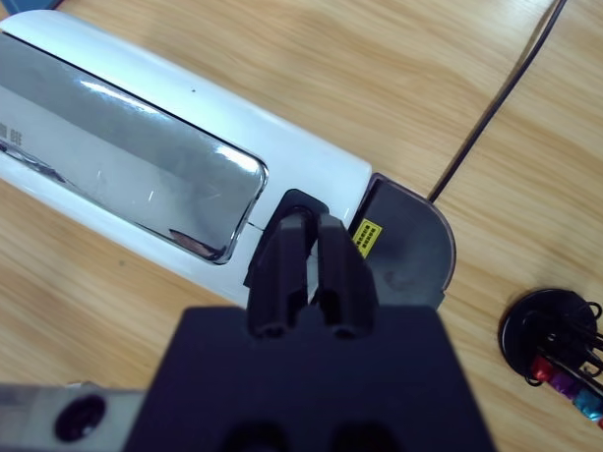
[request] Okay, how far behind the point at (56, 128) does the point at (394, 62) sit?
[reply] ~0.194 m
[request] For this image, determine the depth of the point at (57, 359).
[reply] ~0.380 m
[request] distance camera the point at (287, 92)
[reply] ~0.338 m
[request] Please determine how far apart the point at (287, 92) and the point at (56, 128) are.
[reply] ~0.251 m
